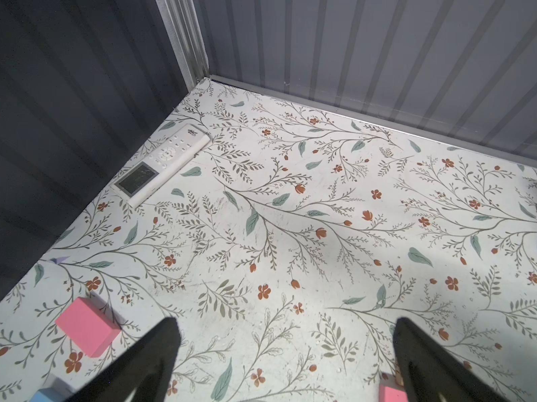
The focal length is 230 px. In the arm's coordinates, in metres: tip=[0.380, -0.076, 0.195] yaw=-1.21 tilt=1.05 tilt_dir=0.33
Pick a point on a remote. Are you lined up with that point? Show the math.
Remote: at (163, 163)
Going straight down, the gripper lands at: (277, 346)
Offset right in the picture ~ -0.179 m
Offset up in the picture ~ 0.225 m
Picture right, in the arm's axes = (cos(yaw), sin(yaw)) = (cos(-1.21), sin(-1.21)) = (0.353, -0.936)
Picture up, in the arm's axes = (-sin(yaw), cos(yaw)) = (0.936, 0.353)
Move = offset right * picture right + offset up * picture up = -0.179 * (0.353, -0.936) + 0.225 * (0.936, 0.353) = (0.147, 0.247) m
Goal = tip + move = (0.380, -0.076) + (0.147, 0.247) = (0.527, 0.171) m
Length of the move = sqrt(0.147**2 + 0.247**2) = 0.287 m
Lined up (within 0.02 m)? 0.287 >= 0.02, so no
